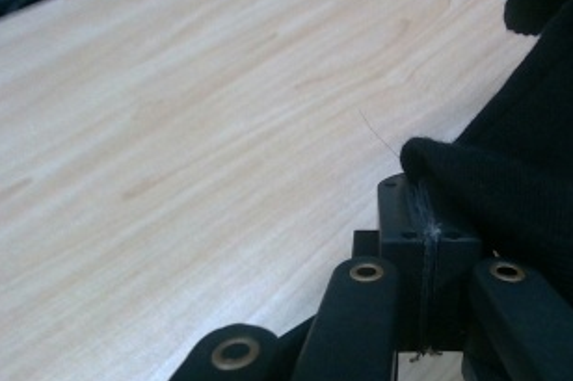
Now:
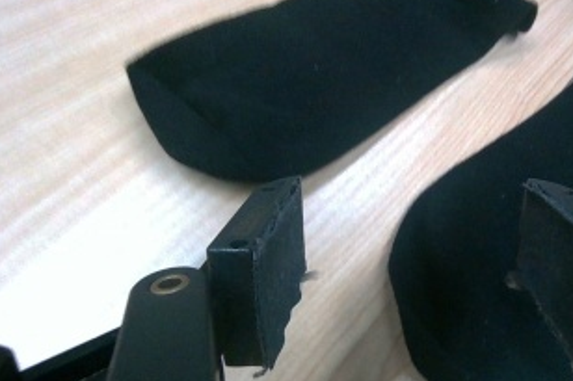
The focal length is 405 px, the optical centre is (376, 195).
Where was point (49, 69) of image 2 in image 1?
[255, 204]
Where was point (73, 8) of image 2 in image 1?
[268, 153]
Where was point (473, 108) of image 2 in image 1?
out of view
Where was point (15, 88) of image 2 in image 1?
[234, 221]
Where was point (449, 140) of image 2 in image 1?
out of view
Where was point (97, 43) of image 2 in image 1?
[285, 181]
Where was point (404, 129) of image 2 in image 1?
hidden
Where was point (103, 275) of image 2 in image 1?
hidden
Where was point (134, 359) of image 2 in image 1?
on the gripper
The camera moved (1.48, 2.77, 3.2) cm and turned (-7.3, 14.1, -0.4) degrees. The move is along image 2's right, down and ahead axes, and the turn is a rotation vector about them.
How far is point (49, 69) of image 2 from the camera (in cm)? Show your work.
Same point in image 1: (255, 204)
Lens distortion: small
Without the rotation = (255, 204) rotated by (7.3, -14.1, 0.4) degrees = (134, 149)
Disparity in x = 134 − 49 = 85 px
Pixels from centre = 134 − 376 = -242 px
Depth = (focal length × move right − pixels from centre × move ahead) / disparity = (405 × 1.48 − (-242) × 3.2) / 85 = (599.4 − (-774.4)) / 85 = 1373.8 / 85 = 16.2 cm
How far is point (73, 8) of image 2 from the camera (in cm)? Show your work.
Same point in image 1: (268, 153)
Lens distortion: small
Without the rotation = (268, 153) rotated by (7.3, -14.1, 0.4) degrees = (147, 91)
Disparity in y = 91 − 8 = 83 px
Pixels from centre = 91 − 195 = -104 px
Depth = (focal length × move down − pixels from centre × move ahead) / disparity = (405 × 2.77 − (-104) × 3.2) / 83 = (1121.85 − (-332.8)) / 83 = 1454.65 / 83 = 17.5 cm
